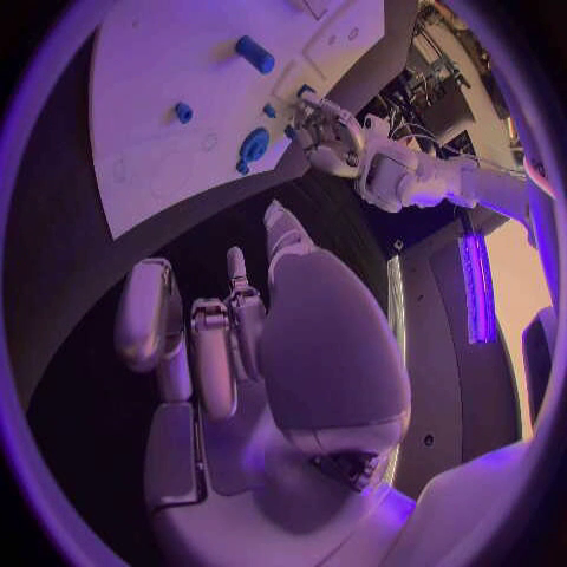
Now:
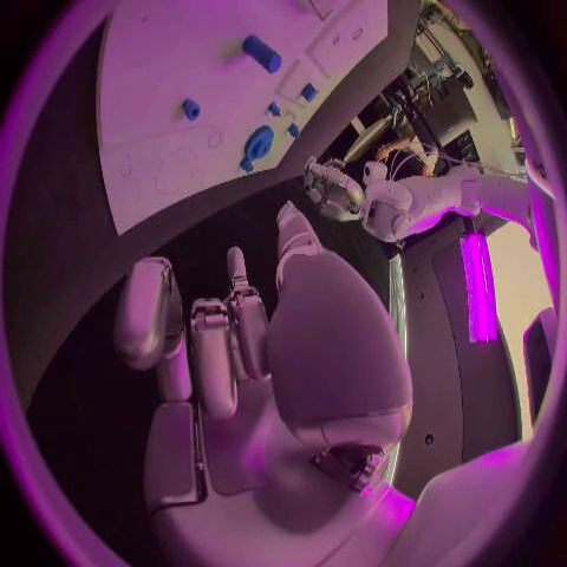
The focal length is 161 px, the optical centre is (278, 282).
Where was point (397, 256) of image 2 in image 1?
[396, 257]
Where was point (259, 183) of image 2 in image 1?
[257, 185]
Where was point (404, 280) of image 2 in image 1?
[403, 281]
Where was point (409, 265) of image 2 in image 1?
[408, 265]
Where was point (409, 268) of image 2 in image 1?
[408, 269]
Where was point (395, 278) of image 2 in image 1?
[393, 278]
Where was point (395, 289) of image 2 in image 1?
[393, 290]
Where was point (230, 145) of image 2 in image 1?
[226, 148]
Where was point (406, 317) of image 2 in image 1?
[405, 318]
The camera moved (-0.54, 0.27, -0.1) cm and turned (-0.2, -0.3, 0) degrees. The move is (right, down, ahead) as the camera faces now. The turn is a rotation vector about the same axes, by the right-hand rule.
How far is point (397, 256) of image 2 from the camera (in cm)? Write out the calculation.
In image 1: (396, 257)
Lens distortion: too large to triangulate
Estimated depth: about 240.9 cm
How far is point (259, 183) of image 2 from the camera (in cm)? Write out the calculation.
In image 1: (257, 185)
Lens distortion: too large to triangulate
Estimated depth: about 41.6 cm
